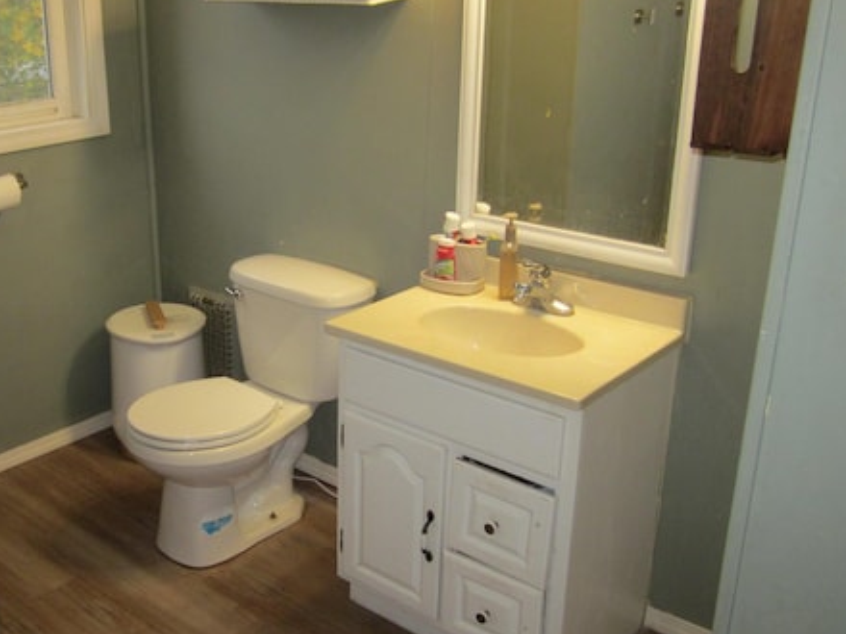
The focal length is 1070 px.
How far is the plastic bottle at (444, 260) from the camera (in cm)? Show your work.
Edge pixels: (443, 236), (442, 279)
Actual size: about 10.6 cm
Size in the image = sqrt((443 - 442)^2 + (279 - 236)^2) = 43 px
Distance from the camera = focal length * actual size / size in the image = 1070 * 10.6 / 43 = 263.8 cm
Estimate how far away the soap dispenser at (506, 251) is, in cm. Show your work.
Edge pixels: (509, 212), (506, 300)
Actual size: about 20.8 cm
Size in the image = sqrt((509 - 506)^2 + (300 - 212)^2) = 88 px
Distance from the camera = focal length * actual size / size in the image = 1070 * 20.8 / 88 = 252.9 cm
